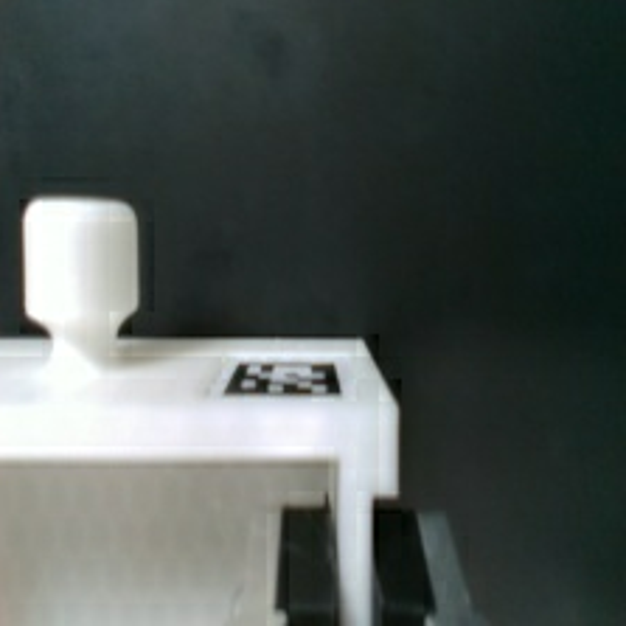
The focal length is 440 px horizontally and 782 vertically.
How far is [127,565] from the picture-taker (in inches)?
4.60

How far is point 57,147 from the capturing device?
111 mm

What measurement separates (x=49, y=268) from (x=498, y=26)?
3.81 inches

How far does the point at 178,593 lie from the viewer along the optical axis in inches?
4.62

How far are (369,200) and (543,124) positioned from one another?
40 mm

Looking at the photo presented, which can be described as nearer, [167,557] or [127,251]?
[127,251]

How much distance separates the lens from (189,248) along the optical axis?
0.110 meters

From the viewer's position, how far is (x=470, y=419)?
106 mm

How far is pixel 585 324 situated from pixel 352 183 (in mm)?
56

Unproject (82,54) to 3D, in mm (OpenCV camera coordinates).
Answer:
(-56, -35, 108)

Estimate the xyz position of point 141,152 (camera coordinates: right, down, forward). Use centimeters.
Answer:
(-4.2, -2.2, 10.9)

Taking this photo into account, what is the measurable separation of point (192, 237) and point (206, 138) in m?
0.014

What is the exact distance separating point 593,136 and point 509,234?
21mm

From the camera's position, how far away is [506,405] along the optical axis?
0.345 feet

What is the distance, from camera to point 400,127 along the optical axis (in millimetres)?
102

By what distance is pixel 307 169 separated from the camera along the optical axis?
105 millimetres

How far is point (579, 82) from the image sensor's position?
0.321 ft

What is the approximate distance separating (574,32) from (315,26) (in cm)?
5.7

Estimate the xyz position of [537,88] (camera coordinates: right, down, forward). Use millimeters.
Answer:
(50, -28, 99)
